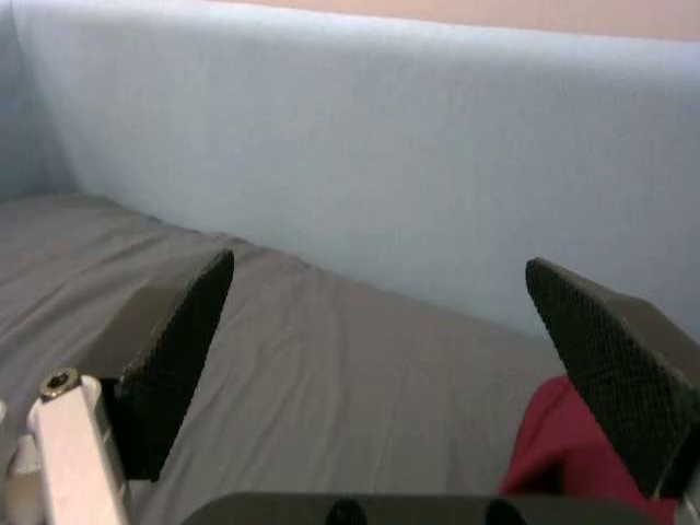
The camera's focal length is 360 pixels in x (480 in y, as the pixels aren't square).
Query: What's the camera's distance to the spot at pixel <220, 411>? Use cm.
Result: About 37.9 centimetres
Query: Is the spot at pixel <634, 195> or the spot at pixel <181, 378> the nearer one?
Result: The spot at pixel <181, 378>
Query: quick q: the spot at pixel <523, 78> farther from cam than the spot at pixel <290, 461>?
Result: Yes
Query: please estimate depth for the spot at pixel <85, 73>
Use cm.
Result: About 63.1 centimetres
Query: How far apart, point to point, are the spot at pixel <290, 461> and the spot at pixel <634, 195>? Use cm.
Result: About 44.7 centimetres
Query: Estimate the camera's range to the spot at pixel <528, 85>. Use cm.
Result: About 41.4 centimetres
